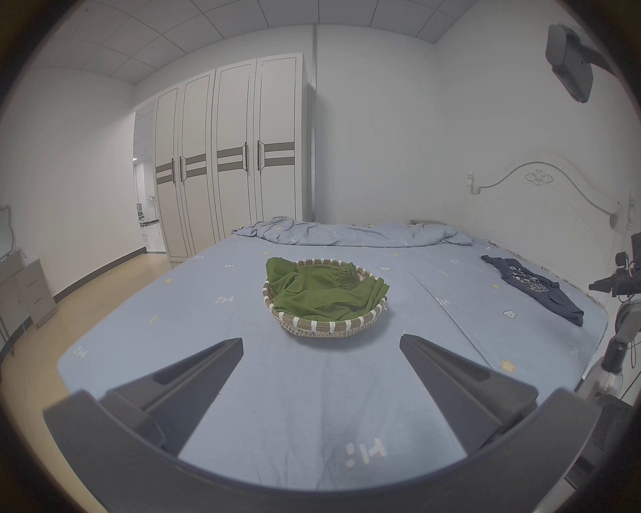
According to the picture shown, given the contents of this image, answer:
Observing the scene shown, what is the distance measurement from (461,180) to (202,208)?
8.605 ft

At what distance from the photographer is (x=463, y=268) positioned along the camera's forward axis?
0.623m

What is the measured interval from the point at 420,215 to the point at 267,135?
6.000 feet

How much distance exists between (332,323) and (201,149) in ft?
5.819

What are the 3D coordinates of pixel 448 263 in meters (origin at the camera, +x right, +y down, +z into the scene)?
(0.589, 0.030, 0.683)

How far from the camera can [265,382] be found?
0.230m

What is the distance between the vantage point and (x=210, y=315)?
1.207 feet

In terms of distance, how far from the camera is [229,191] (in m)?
1.341

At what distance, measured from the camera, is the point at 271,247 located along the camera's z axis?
0.874 m

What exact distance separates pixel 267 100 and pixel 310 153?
0.707 m

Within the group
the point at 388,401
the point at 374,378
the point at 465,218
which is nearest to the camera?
the point at 388,401

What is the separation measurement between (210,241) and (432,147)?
2.633 meters

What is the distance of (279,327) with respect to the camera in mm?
352

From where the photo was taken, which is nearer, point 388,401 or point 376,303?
point 388,401

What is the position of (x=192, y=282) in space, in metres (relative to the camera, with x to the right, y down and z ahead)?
(-0.447, 0.090, 0.512)

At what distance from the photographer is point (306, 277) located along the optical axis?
0.451 metres

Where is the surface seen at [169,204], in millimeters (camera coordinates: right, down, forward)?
(-1545, -535, 1369)

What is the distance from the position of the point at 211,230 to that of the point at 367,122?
193.8 cm

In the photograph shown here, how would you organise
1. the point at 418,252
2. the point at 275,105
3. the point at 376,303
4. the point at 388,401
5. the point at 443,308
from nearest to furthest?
the point at 388,401, the point at 376,303, the point at 443,308, the point at 418,252, the point at 275,105

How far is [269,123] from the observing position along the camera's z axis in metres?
1.130

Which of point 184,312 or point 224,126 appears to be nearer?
point 184,312

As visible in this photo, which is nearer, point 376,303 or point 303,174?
point 376,303

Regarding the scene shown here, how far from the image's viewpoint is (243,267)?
643mm
